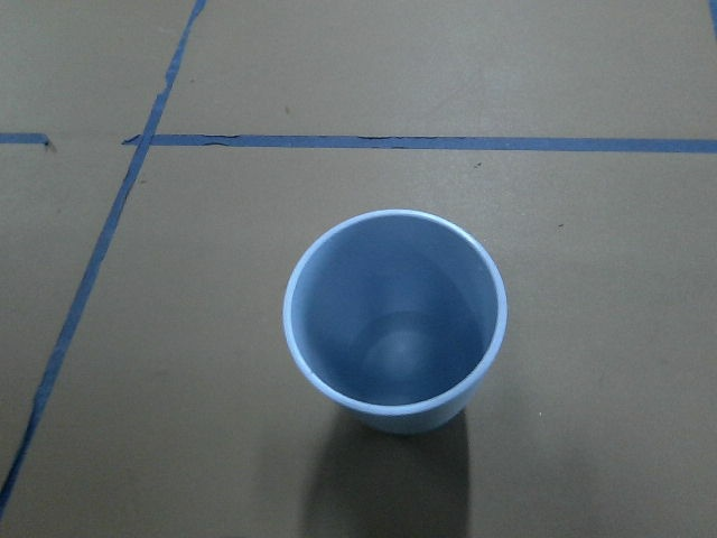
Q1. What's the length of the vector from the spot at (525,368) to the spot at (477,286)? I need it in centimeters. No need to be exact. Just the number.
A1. 9

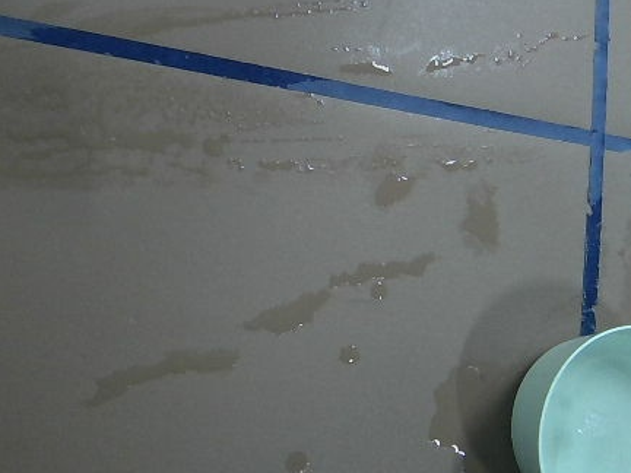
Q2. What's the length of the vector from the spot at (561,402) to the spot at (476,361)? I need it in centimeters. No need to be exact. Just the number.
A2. 5

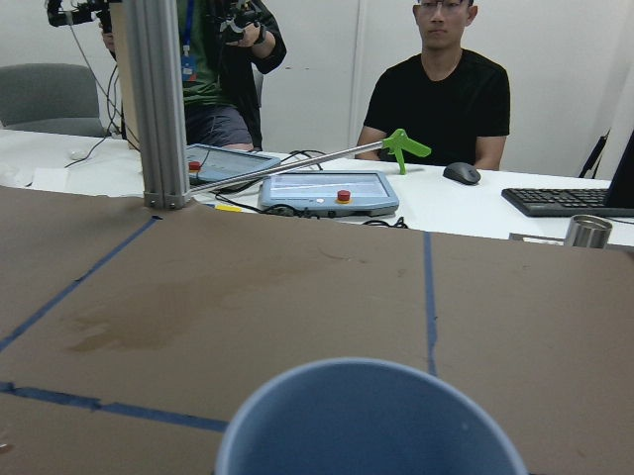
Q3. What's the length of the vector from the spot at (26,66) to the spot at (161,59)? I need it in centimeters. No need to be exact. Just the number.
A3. 189

